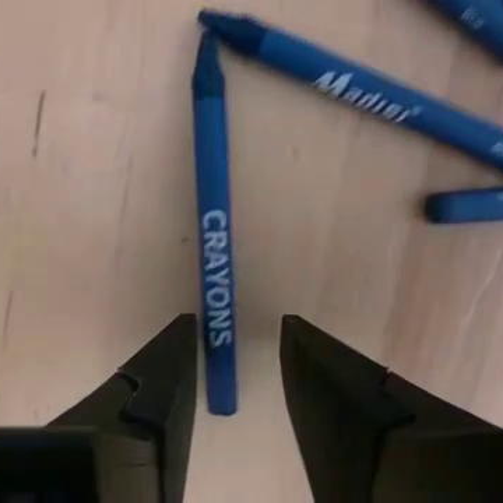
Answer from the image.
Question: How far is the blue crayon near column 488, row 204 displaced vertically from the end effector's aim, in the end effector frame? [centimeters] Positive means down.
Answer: -3.0

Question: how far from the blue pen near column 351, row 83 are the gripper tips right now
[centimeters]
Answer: 6.1

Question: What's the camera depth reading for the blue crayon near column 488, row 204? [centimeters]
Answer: 10.3

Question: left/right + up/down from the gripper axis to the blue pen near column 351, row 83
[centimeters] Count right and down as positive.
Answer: 2.2, -5.6

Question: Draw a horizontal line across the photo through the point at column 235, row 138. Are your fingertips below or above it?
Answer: below

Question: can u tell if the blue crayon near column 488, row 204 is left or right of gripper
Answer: right

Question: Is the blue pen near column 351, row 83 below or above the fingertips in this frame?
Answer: above

